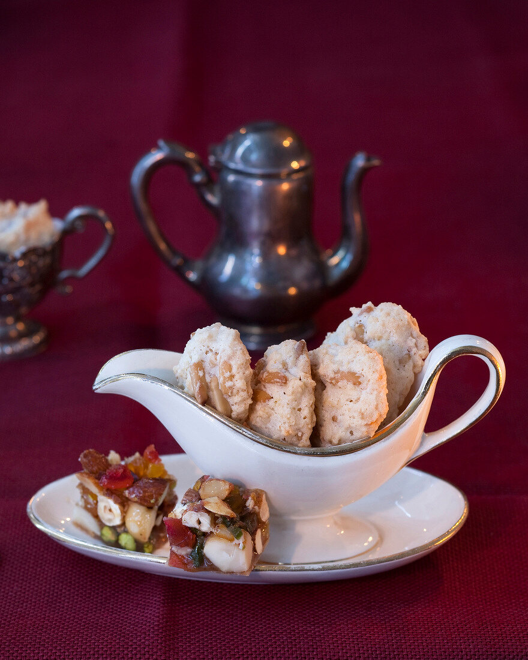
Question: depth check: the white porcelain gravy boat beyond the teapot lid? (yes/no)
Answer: No

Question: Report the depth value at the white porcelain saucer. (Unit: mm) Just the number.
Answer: 668

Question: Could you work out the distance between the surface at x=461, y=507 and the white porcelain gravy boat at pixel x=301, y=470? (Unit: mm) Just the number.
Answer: 96

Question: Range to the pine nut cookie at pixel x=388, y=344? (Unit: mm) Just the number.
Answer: 637

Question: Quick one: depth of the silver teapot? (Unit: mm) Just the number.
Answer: 909

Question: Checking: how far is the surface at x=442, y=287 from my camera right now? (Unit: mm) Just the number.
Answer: 1038

